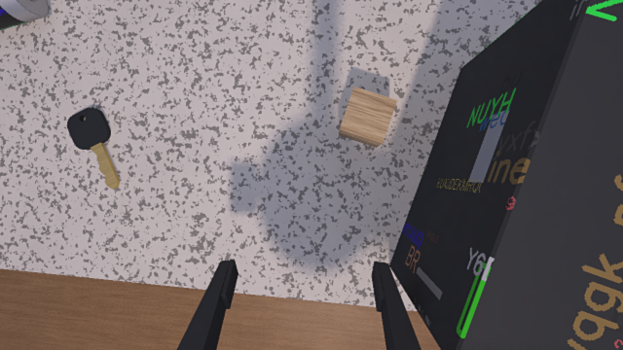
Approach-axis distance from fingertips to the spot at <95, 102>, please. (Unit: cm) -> 9.2
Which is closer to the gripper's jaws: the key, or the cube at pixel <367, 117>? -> cube
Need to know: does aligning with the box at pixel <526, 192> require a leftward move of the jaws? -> No.
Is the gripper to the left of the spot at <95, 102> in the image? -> No.
